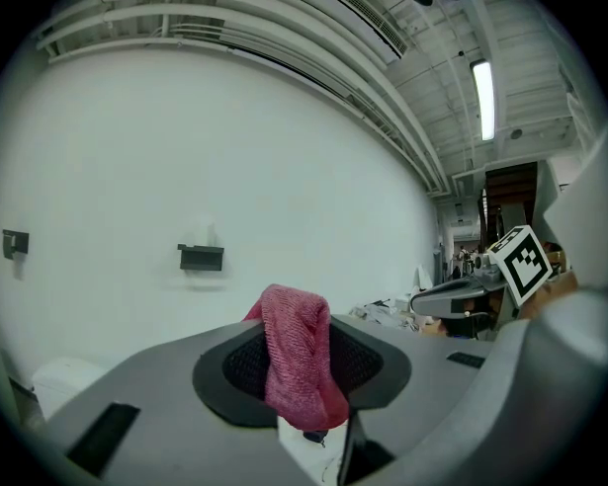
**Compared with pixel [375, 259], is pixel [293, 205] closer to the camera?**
yes

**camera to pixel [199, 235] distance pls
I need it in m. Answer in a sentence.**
Measured from the camera, pixel [199, 235] is 0.475 m away.

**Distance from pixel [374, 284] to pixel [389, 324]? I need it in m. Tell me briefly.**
Straight-line distance, pixel [389, 324] to pixel [374, 284]: 0.487 m.

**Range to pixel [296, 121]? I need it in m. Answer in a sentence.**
Relative to the camera, pixel [296, 121] sits at a depth of 0.836 m.

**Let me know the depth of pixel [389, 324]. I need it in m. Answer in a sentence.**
Looking through the camera, pixel [389, 324] is about 0.696 m away.

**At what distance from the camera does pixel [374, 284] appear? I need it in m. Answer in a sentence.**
Looking through the camera, pixel [374, 284] is about 1.158 m away.

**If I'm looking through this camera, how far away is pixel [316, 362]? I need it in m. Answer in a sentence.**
Pixel [316, 362] has a depth from the camera of 0.087 m.

